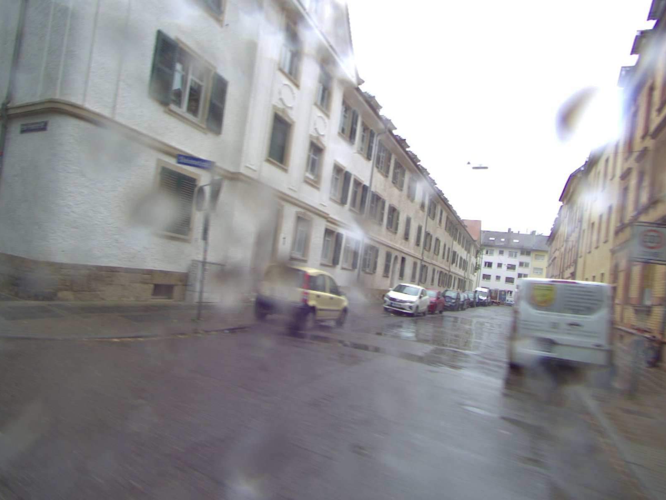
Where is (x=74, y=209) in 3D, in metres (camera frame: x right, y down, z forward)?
(-5.29, -0.79, 8.33)

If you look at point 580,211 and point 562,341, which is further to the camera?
point 580,211

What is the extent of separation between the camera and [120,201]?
9.22 m

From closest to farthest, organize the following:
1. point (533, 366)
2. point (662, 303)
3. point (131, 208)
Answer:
point (533, 366) → point (131, 208) → point (662, 303)

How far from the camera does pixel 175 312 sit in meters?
8.98

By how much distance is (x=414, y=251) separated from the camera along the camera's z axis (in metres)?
34.5

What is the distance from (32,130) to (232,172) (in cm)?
514

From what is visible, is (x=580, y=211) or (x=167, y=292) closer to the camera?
(x=167, y=292)

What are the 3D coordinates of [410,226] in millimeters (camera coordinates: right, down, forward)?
(5877, -1762, 31581)

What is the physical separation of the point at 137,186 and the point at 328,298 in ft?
17.7

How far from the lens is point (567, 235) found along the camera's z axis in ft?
138

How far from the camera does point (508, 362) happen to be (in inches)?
351

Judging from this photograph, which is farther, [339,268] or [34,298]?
[339,268]

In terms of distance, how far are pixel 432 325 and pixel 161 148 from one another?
18.7 metres

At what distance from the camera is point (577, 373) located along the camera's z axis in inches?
350

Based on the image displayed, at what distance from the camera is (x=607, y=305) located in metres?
7.84

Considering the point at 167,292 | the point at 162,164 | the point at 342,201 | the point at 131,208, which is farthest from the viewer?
the point at 342,201

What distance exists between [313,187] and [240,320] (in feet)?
26.9

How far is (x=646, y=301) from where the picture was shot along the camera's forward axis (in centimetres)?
1418

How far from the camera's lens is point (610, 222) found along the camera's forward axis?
22131mm

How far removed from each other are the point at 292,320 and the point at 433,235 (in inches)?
1248

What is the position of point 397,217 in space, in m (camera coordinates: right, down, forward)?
(4.51, -2.19, 28.92)

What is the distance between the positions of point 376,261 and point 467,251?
44238 millimetres
